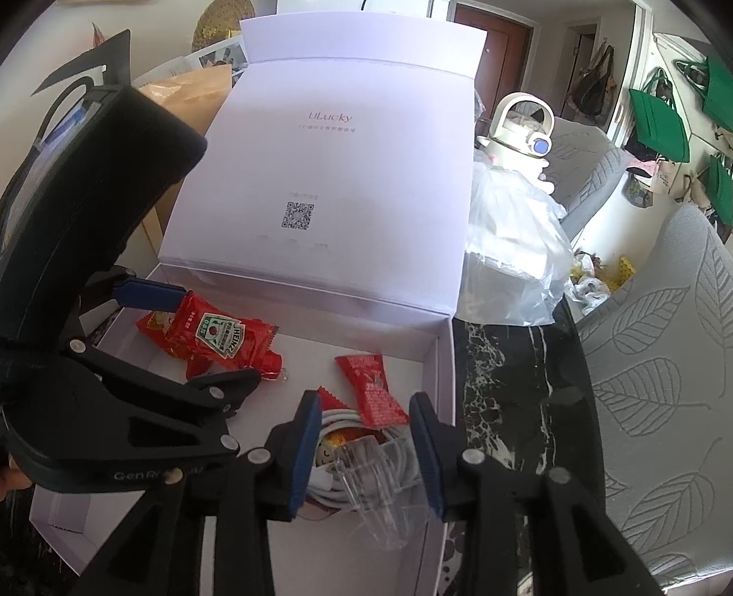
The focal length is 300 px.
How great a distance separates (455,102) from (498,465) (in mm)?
254

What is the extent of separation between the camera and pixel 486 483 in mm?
61

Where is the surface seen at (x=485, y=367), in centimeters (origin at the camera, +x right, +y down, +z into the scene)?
(9.8, 5.6, 22.7)

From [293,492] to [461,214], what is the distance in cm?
18.3

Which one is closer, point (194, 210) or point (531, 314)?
point (194, 210)

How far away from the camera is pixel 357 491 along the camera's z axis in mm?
115

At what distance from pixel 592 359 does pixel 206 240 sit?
1.478 ft

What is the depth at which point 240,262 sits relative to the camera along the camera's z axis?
0.19 metres

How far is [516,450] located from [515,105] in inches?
15.23

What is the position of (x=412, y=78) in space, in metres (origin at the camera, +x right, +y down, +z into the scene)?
(0.040, -0.196, 0.208)

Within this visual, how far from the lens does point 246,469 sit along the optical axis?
0.217 feet

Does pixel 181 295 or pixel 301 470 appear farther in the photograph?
pixel 181 295

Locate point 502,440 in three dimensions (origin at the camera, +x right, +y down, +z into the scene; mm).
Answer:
(100, 102, 182)

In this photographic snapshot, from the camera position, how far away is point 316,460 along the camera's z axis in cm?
13.4

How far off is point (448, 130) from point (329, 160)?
0.309 feet

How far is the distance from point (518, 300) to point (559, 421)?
109 mm

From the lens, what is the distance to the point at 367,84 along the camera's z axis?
8.18 inches

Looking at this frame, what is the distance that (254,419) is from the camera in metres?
0.17

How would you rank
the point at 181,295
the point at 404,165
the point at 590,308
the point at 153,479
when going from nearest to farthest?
the point at 153,479 < the point at 181,295 < the point at 404,165 < the point at 590,308

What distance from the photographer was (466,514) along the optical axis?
0.06 meters

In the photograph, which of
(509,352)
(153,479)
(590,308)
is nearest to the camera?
(153,479)

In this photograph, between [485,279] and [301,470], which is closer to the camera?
[301,470]

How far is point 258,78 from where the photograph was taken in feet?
0.70
